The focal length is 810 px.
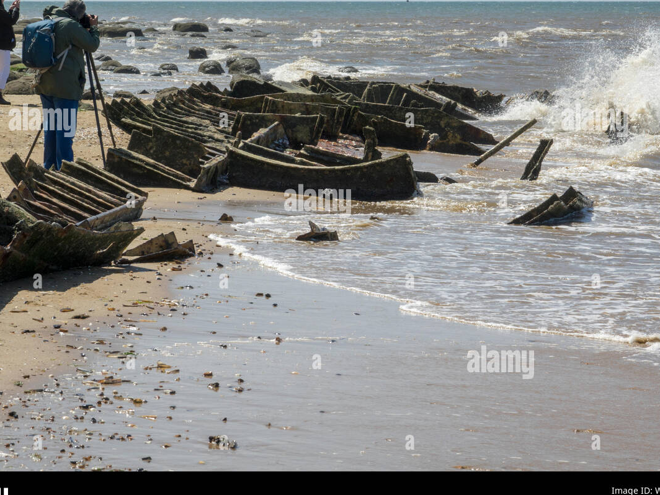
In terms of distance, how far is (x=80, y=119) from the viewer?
14.9m

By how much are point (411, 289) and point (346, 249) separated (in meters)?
1.48

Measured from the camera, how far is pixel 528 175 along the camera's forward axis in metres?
13.8

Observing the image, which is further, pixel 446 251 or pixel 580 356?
pixel 446 251

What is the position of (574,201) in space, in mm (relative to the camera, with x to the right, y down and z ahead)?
(3188, -603, 10657)

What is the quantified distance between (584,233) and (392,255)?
115 inches

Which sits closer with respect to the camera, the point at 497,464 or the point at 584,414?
the point at 497,464

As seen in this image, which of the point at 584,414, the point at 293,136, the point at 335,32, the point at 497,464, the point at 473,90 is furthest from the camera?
the point at 335,32

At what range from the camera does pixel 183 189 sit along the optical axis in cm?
1103

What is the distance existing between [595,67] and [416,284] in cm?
3242

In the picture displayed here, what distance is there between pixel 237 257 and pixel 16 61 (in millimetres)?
21354

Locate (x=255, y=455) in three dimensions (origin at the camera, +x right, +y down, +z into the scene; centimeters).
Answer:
(-36, 100, 392)

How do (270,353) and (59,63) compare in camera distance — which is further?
(59,63)

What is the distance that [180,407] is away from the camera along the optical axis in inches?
174

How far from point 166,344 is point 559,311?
132 inches

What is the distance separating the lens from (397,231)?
964cm

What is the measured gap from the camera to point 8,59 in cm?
1439

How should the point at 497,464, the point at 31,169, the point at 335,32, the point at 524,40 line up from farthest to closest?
the point at 335,32 → the point at 524,40 → the point at 31,169 → the point at 497,464

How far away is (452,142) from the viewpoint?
56.3ft

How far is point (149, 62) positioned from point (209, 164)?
28152mm

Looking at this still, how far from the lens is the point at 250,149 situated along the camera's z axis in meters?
12.1

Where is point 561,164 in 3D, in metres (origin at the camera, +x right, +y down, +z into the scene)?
(4.52, -1.62, 15.97)

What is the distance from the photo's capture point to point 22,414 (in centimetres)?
415
